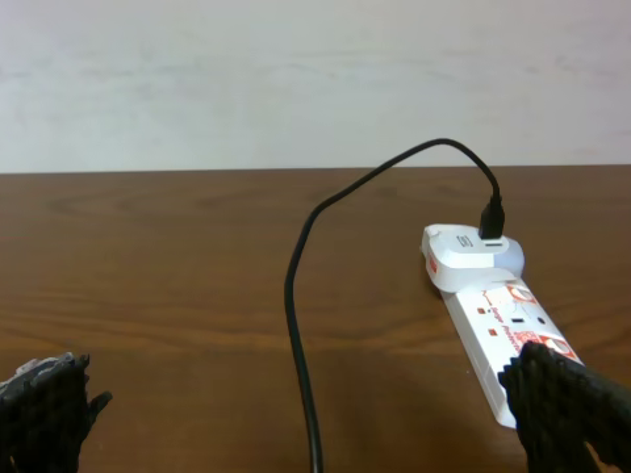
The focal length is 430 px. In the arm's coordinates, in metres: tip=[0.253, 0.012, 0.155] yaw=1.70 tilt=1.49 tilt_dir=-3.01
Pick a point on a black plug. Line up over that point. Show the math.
Black plug: pixel (492, 224)
Where the gripper would land: below the picture
Gap right in the picture ≈ 0.156 m
Gap up in the picture ≈ 0.231 m
Picture right, in the arm's axes = (cos(yaw), sin(yaw)) = (cos(1.70), sin(1.70)) = (-0.129, 0.992)
Picture up, in the arm's axes = (-sin(yaw), cos(yaw)) = (-0.992, -0.129)
Move = gap right × picture right + gap up × picture up = 0.156 × (-0.129, 0.992) + 0.231 × (-0.992, -0.129) = (-0.249, 0.125) m
New position = tip + move = (0.253, 0.012) + (-0.249, 0.125) = (0.004, 0.137) m
Length of the move = √((-0.249)² + 0.125²) = 0.279 m
Lined up before moving (within 0.02 m)? 0.279 ≥ 0.02, so no
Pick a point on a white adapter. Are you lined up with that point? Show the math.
White adapter: pixel (473, 264)
Where the gripper would land: below the picture
Gap right in the picture ≈ 0.138 m
Gap up in the picture ≈ 0.210 m
Picture right, in the arm's axes = (cos(yaw), sin(yaw)) = (cos(1.70), sin(1.70)) = (-0.129, 0.992)
Picture up, in the arm's axes = (-sin(yaw), cos(yaw)) = (-0.992, -0.129)
Move = gap right × picture right + gap up × picture up = 0.138 × (-0.129, 0.992) + 0.210 × (-0.992, -0.129) = (-0.226, 0.110) m
New position = tip + move = (0.253, 0.012) + (-0.226, 0.110) = (0.027, 0.122) m
Length of the move = √((-0.226)² + 0.110²) = 0.251 m
Lined up (within 0.02 m)? 0.251 ≥ 0.02, so no
